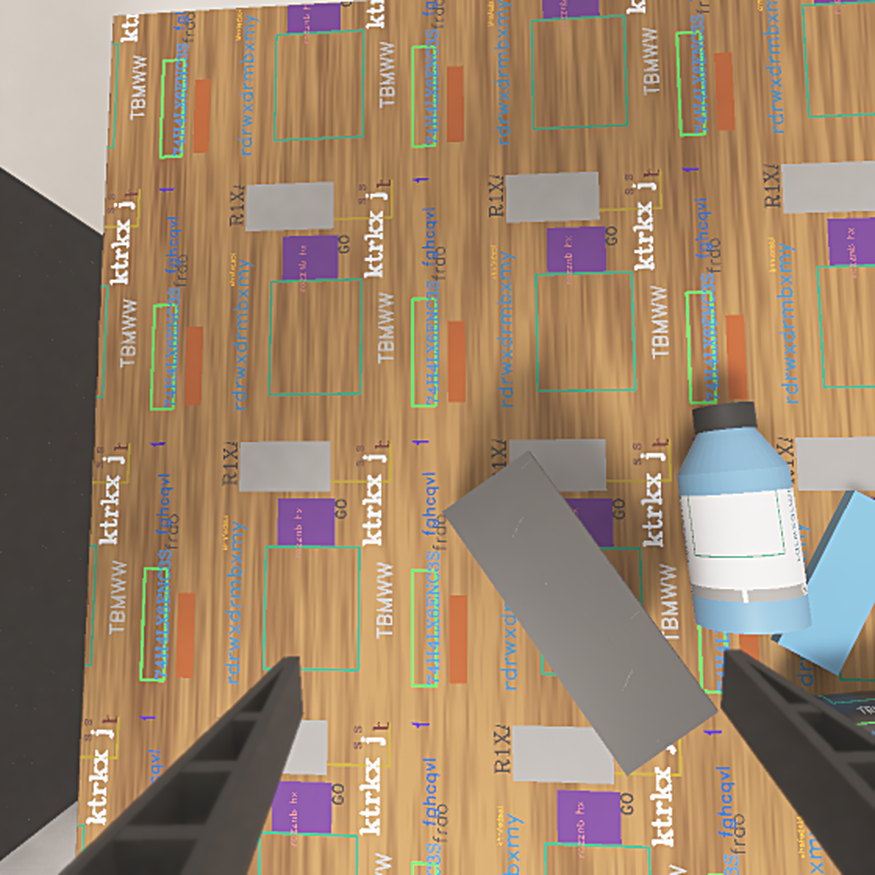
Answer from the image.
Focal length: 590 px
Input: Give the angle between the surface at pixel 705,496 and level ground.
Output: 52°
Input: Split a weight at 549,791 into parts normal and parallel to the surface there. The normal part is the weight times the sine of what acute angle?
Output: 90°
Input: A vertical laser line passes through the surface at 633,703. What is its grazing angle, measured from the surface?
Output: 90°
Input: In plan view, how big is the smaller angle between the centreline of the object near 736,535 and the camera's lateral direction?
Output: 85°
